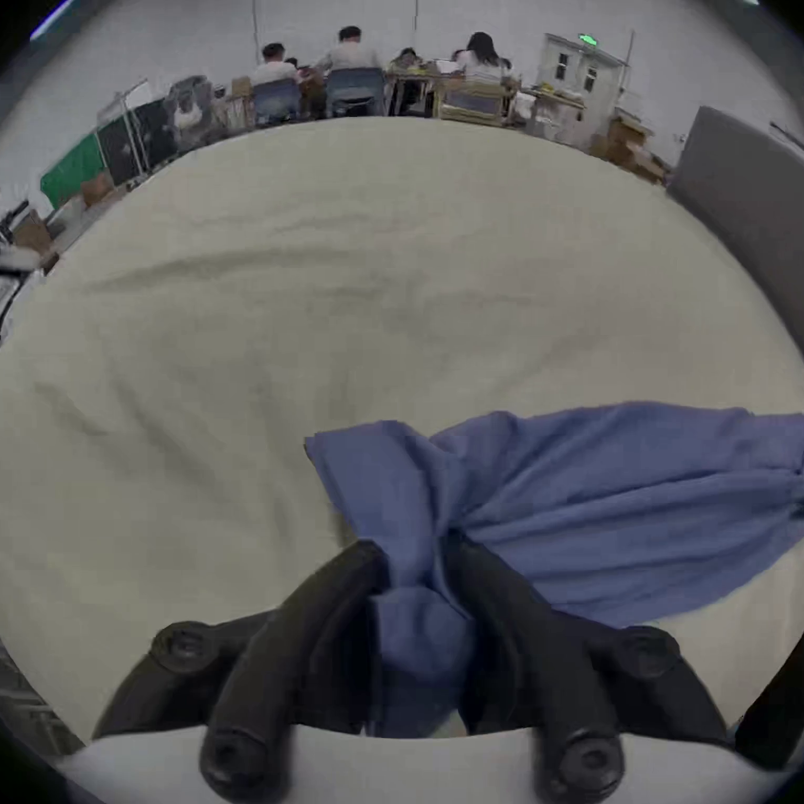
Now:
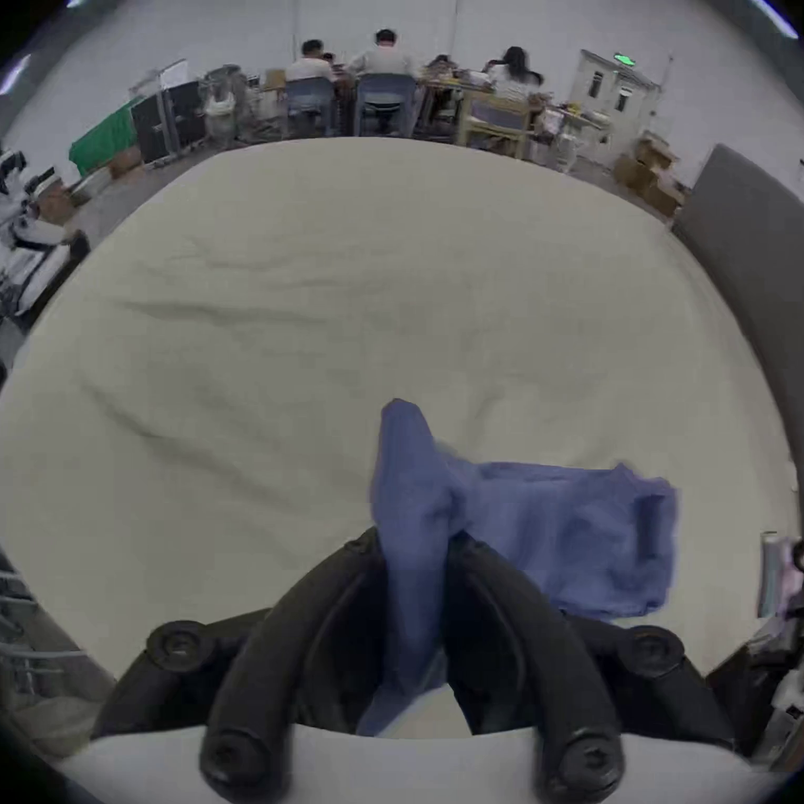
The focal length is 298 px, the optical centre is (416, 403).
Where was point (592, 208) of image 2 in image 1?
[586, 170]
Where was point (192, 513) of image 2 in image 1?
[182, 565]
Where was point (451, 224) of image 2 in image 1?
[466, 175]
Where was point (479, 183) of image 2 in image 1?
[475, 147]
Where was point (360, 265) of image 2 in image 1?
[380, 208]
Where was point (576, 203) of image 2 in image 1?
[571, 165]
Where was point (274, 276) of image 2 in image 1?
[271, 227]
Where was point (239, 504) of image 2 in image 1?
[262, 539]
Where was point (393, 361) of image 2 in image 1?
[460, 297]
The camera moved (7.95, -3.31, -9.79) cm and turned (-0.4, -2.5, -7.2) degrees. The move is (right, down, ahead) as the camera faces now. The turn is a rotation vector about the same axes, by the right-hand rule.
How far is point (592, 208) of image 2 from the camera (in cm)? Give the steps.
Match in image 1: (586, 170)
Lens distortion: too large to triangulate
Depth ≈ 68.0 cm
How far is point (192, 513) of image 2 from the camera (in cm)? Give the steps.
Match in image 1: (182, 565)
Lens distortion: too large to triangulate
Depth ≈ 21.5 cm
